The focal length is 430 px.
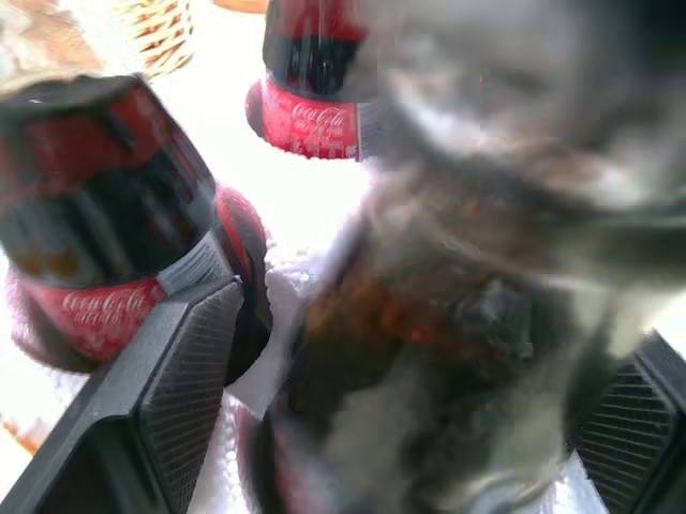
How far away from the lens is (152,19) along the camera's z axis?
0.30 m

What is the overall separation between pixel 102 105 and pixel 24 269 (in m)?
0.04

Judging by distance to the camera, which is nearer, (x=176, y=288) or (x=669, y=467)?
(x=669, y=467)

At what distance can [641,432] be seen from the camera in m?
0.06

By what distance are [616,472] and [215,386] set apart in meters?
0.07

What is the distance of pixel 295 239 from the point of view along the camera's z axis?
0.12m

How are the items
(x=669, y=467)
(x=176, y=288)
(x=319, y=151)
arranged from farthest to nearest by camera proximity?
(x=319, y=151) → (x=176, y=288) → (x=669, y=467)

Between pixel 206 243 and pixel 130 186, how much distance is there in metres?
0.02

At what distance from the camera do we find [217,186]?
0.10 meters

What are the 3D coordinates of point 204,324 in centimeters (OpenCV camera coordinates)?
(-2.6, 1.2, 8.0)

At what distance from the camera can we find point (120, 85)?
7.5 cm

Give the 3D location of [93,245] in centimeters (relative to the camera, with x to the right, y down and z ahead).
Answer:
(-4.6, -0.2, 7.7)

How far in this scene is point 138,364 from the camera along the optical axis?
0.210 ft

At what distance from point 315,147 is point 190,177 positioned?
2.22 inches

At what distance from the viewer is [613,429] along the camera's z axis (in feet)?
0.23

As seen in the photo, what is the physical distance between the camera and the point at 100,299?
3.21 inches

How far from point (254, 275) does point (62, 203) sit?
48 mm

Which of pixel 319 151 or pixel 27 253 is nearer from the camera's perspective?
pixel 27 253

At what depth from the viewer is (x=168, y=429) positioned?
0.06m

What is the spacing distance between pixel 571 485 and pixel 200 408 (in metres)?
0.07

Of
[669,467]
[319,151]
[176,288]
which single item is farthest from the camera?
[319,151]

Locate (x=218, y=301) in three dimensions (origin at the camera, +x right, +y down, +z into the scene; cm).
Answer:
(-2.6, 0.9, 8.7)

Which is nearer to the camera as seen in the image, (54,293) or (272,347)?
(54,293)
